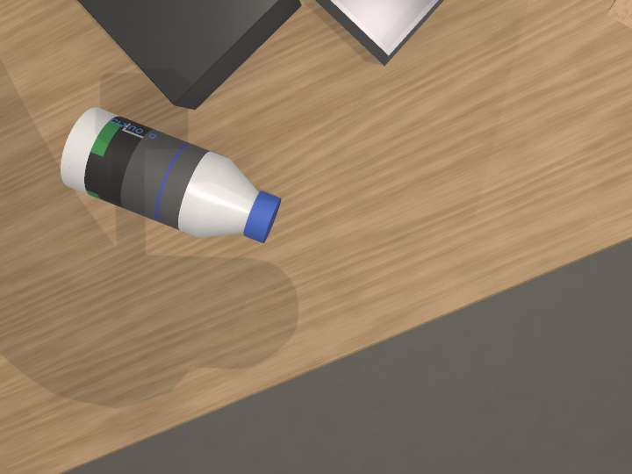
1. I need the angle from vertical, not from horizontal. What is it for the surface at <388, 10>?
90°.
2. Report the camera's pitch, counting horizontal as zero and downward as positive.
80°.
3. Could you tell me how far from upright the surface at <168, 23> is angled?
90°.
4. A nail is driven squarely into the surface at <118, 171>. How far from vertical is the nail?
3°.
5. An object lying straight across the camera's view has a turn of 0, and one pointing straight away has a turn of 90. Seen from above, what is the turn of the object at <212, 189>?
21°.
